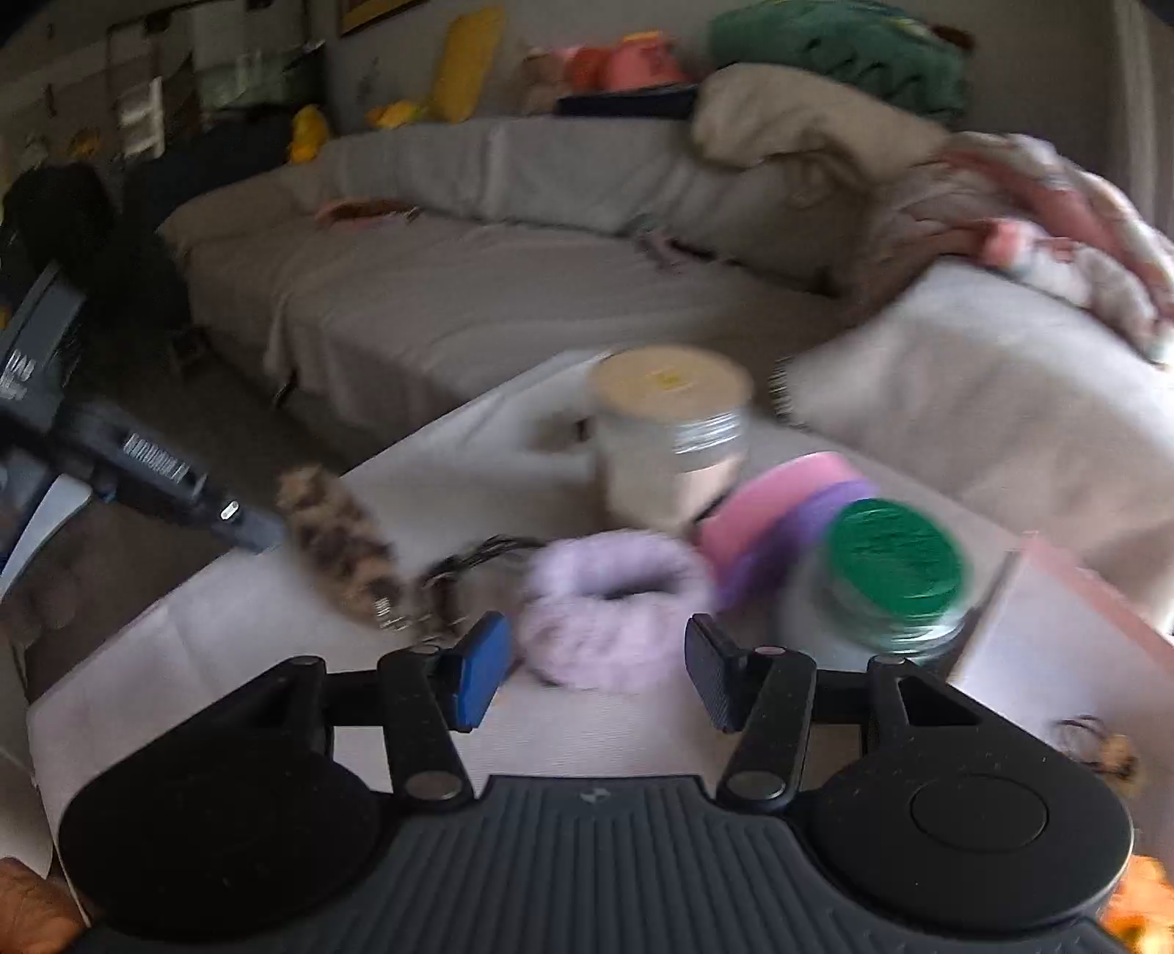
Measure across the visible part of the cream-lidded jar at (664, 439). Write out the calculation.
Real span: about 7.7 cm
Edges: (587, 433), (746, 446)
Span in the image = sqrt((746 - 587)^2 + (446 - 433)^2) = 160 px
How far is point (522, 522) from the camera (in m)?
0.324
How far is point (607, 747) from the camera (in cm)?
21.9
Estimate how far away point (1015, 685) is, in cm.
21.9
